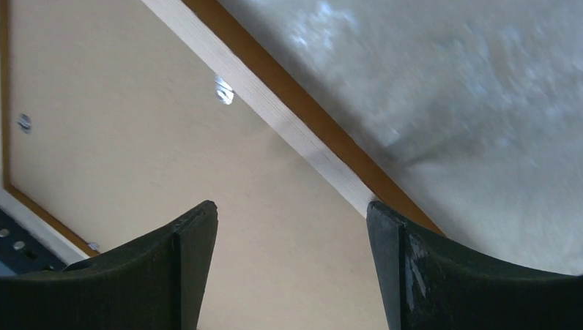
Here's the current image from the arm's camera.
1. the spot at pixel [183, 251] further than 42 mm from cam
Answer yes or no.
Yes
2. Please report the distance between the lens and the spot at pixel [280, 328].
~292 mm
3. Find which of the spot at pixel [69, 23] and the spot at pixel [463, 312] lies farther from the camera.
The spot at pixel [69, 23]
4. What depth would a depth sensor at the camera report for the spot at pixel [288, 241]?
~219 mm
